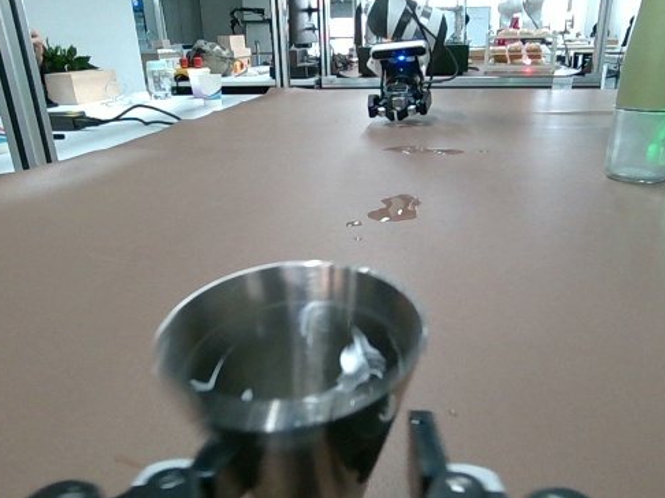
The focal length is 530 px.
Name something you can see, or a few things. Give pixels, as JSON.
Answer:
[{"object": "upright steel jigger", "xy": [288, 398]}]

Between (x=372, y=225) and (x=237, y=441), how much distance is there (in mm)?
393

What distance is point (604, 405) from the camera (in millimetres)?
246

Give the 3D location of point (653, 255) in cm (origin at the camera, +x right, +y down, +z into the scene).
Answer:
(25.7, 0.5, 40.9)

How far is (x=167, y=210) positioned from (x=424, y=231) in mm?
273

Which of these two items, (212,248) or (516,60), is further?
(516,60)

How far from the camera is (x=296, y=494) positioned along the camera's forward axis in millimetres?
122

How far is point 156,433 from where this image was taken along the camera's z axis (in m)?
0.24

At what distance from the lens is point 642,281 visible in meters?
0.37

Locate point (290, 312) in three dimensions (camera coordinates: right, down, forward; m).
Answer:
(-0.010, 0.016, 0.133)

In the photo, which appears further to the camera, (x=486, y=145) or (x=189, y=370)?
(x=486, y=145)

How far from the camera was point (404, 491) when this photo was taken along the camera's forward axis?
0.21 metres

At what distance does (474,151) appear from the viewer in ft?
2.64

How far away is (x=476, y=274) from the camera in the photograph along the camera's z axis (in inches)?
15.34

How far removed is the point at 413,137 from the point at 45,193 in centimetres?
57.0

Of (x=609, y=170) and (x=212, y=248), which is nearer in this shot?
(x=212, y=248)

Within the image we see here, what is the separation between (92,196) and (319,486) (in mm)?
588

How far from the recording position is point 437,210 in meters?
0.54
